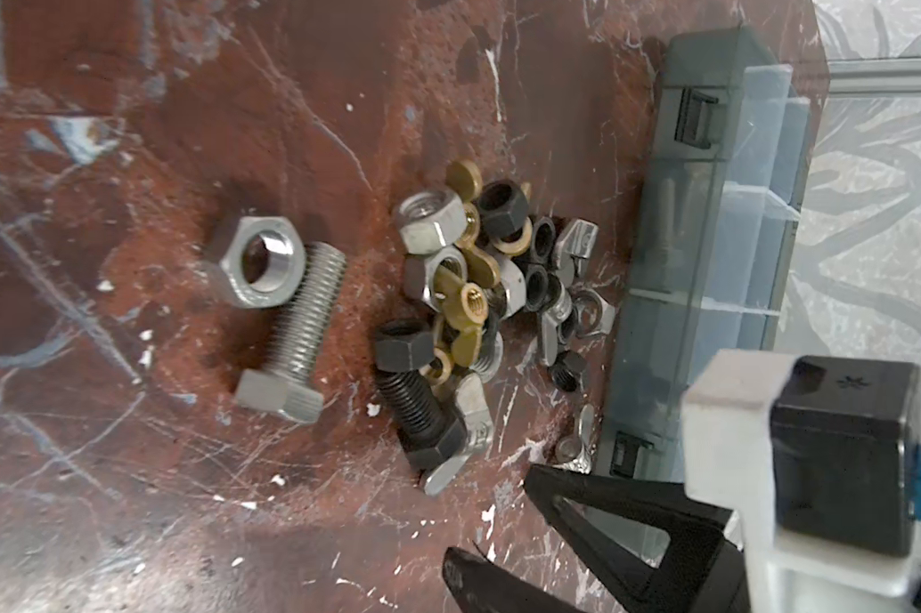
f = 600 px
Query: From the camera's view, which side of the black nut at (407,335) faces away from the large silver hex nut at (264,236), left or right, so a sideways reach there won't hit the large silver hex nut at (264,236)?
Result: right
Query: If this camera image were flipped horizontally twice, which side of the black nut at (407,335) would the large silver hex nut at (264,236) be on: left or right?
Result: left
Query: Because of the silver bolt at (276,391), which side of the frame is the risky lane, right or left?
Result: left
